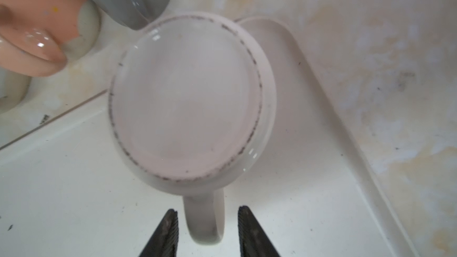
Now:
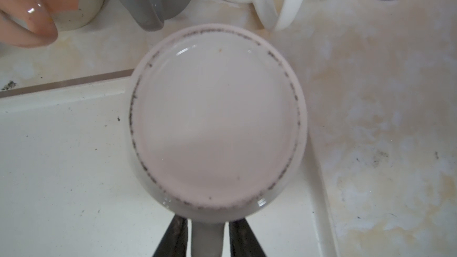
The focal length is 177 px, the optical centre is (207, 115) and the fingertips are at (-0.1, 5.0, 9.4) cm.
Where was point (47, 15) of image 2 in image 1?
[56, 46]
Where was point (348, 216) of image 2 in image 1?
[384, 150]
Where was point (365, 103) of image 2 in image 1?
[372, 29]
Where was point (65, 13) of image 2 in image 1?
[70, 42]
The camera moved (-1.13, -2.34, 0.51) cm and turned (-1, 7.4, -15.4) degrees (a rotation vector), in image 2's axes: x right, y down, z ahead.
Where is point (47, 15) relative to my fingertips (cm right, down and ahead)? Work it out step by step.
Match in image 1: (56, 46)
Lens distortion: small
Corrected for the turn = (56, 46) rotated by (1, -7.4, 15.4) degrees = (39, -13)
Parallax in y = -13 - 15 = -28 px
Pixels from centre = -13 - 115 = -128 px
Depth = (focal length × move down - pixels from centre × move ahead) / parallax = (177 × (-2.34) - (-128) × 0.51) / (-28) = (-414.18 - (-65.28)) / (-28) = -348.9 / (-28) = 12.5 cm
Right of the camera ≈ -11.3 cm
Down from the camera ≈ -6.7 cm
From the fingertips = (right, down, depth) - fingertips = (-11.3, -6.7, 12.5) - (-0.1, 5.0, 9.4) = (-11.2, -11.7, 3.1) cm
If I closed now, would that point be between the fingertips? no
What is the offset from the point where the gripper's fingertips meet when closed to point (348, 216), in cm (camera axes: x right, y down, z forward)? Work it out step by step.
Match in image 1: (384, 150)
Lens distortion: small, but non-square pixels can throw off triangulation
Estimated depth ≈ 14.6 cm
Right of the camera ≈ 11.7 cm
Down from the camera ≈ 7.8 cm
From the fingertips = (right, down, depth) - fingertips = (11.7, 7.8, 14.6) - (-0.1, 5.0, 9.4) = (11.8, 2.8, 5.2) cm
If I closed now, would that point be between the fingertips? no
